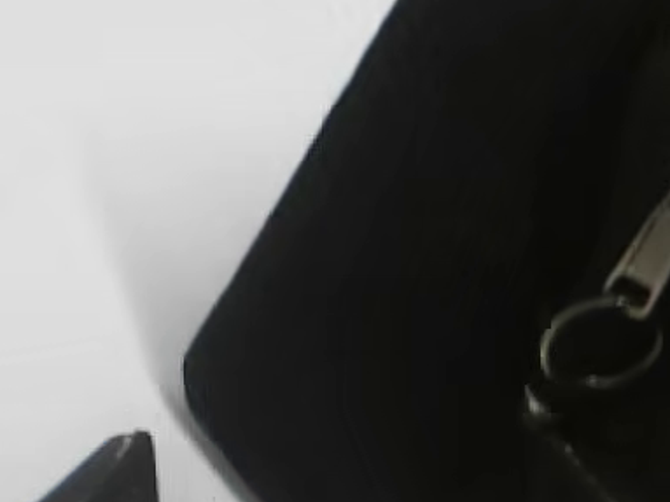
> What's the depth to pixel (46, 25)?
The estimated depth of pixel (46, 25) from the camera is 14.7 inches.
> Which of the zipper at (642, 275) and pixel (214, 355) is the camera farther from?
Comparing pixel (214, 355) and the zipper at (642, 275), the more distant object is pixel (214, 355).
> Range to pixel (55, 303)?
Seen from the camera, pixel (55, 303) lies at a depth of 9.7 inches.
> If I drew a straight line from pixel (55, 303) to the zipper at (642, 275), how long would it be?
Taking depth into account, pixel (55, 303) and the zipper at (642, 275) are 6.3 inches apart.
